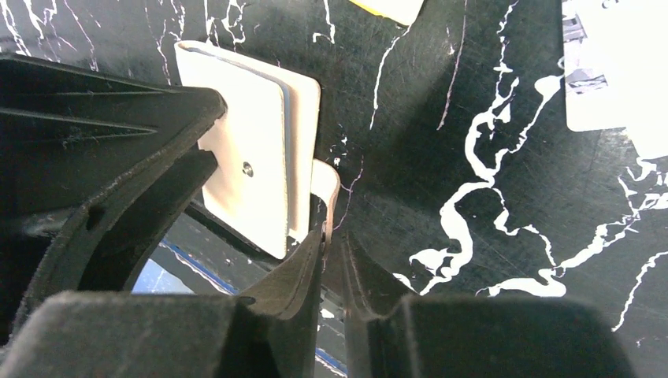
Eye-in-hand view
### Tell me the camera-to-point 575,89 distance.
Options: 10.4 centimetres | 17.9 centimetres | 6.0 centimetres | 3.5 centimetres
10.4 centimetres

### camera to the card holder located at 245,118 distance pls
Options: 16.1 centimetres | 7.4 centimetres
16.1 centimetres

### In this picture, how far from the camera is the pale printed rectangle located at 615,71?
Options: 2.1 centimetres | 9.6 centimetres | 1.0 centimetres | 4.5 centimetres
9.6 centimetres

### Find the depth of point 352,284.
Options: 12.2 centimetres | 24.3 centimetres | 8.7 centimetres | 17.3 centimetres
8.7 centimetres

